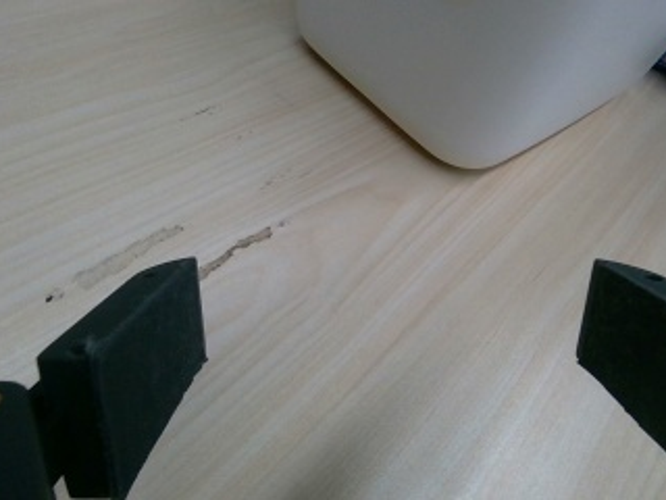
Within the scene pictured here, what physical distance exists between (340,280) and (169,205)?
0.269ft

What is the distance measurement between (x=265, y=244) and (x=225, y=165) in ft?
0.164

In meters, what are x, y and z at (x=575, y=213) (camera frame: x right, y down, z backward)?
(0.139, -0.021, -0.253)

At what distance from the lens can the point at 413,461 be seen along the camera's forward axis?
0.515 ft

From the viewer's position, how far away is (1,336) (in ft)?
0.513

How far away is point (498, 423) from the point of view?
0.171m

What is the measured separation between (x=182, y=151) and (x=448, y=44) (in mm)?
135

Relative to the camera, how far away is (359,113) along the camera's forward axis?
10.47 inches

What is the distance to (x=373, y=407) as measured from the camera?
166 mm

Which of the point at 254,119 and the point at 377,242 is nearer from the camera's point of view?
the point at 377,242

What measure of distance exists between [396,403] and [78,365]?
12.8 cm

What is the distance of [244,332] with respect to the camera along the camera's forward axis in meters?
0.174

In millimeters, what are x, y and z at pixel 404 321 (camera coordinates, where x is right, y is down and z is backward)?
(30, 30, -189)

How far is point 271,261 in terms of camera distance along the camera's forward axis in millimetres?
195

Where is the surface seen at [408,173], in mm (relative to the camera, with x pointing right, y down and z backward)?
(41, -41, -244)

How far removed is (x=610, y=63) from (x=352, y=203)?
0.569 ft

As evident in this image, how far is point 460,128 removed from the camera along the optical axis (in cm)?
22.4

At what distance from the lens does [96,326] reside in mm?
69

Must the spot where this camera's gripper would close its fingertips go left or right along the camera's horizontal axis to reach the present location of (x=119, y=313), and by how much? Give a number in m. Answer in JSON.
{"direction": "left", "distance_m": 0.048}

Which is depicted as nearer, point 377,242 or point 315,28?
point 377,242

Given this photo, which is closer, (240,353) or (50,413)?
(50,413)

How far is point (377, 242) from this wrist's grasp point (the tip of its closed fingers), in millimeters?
99

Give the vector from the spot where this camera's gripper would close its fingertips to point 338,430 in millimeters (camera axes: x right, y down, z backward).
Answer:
(-12, 56, -46)

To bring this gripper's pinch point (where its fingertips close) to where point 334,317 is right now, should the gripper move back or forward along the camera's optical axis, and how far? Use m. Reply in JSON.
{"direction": "forward", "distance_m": 0.071}

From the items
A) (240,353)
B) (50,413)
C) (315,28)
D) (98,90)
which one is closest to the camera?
(50,413)

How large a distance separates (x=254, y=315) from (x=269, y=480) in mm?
59

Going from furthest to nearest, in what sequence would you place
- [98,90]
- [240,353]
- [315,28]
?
[315,28]
[98,90]
[240,353]
